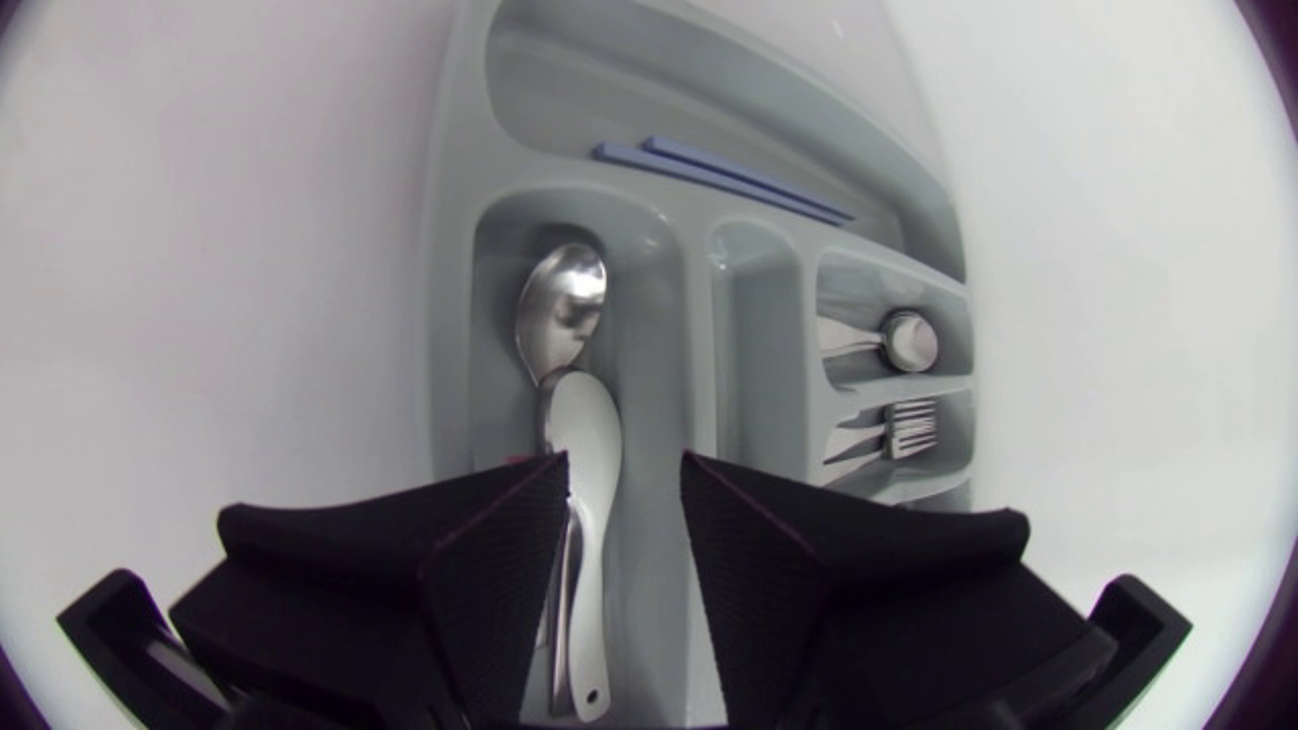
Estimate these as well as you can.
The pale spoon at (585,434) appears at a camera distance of 13.3 cm.
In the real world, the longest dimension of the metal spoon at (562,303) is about 4.0 cm.
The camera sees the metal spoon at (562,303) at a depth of 13.0 cm.
